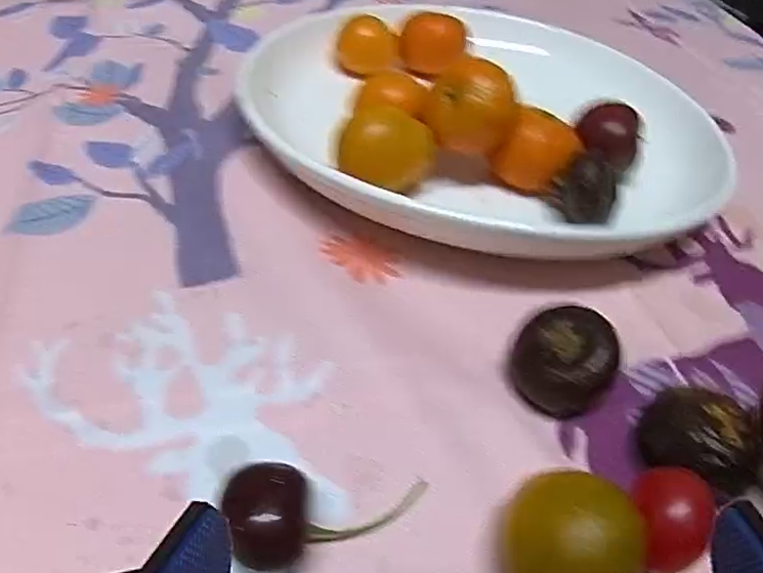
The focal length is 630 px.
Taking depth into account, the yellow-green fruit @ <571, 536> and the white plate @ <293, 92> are 26.2 centimetres apart.
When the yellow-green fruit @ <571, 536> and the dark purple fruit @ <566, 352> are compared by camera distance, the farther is the dark purple fruit.
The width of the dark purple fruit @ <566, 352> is 3.4 centimetres.
